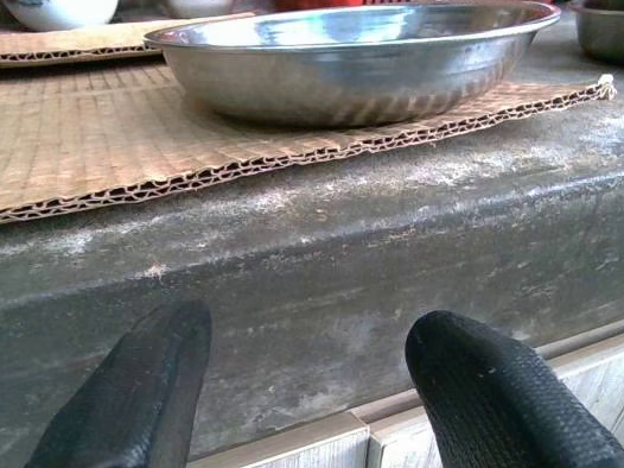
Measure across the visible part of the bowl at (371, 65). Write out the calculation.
Physical size ≈ 12.6 cm
Edges: (178, 80), (521, 54)
Size in the image = √((521 − 178)² + (80 − 54)²) = 344 px
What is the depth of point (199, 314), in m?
0.104
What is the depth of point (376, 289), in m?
0.150
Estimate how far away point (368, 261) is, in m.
0.143
